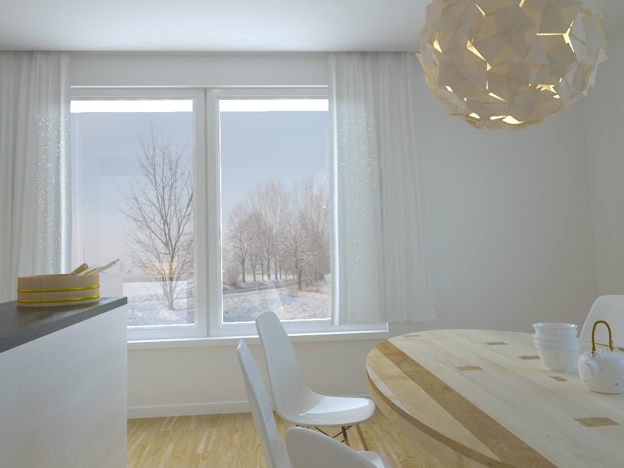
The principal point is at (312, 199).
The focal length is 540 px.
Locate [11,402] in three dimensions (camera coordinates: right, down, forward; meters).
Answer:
(-0.90, 0.61, 1.62)

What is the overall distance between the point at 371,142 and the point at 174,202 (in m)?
1.59

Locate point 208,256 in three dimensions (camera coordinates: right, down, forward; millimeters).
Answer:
(-803, 439, 4167)

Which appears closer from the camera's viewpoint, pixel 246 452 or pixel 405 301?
pixel 246 452

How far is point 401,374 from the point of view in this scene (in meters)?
1.93

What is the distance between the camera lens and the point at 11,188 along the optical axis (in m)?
3.92

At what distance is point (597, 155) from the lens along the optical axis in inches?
167

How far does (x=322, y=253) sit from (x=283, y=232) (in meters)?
0.34

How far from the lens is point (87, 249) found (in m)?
4.08

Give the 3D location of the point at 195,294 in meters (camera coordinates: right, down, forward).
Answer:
(-0.88, 0.72, 4.10)

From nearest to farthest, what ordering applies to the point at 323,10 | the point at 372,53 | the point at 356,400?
the point at 356,400
the point at 323,10
the point at 372,53

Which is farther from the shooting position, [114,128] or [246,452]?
[114,128]

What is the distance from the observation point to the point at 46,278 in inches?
100

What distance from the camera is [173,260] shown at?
412cm

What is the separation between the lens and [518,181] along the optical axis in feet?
14.2

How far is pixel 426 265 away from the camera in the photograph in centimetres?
411

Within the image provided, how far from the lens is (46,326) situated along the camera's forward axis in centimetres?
189

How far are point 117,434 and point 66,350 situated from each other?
92 cm

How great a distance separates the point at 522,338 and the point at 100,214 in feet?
10.1

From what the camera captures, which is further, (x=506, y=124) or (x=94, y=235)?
(x=94, y=235)

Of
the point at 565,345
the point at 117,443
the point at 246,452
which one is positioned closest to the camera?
the point at 565,345

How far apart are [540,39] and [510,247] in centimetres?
286

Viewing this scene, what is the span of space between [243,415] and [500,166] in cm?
274
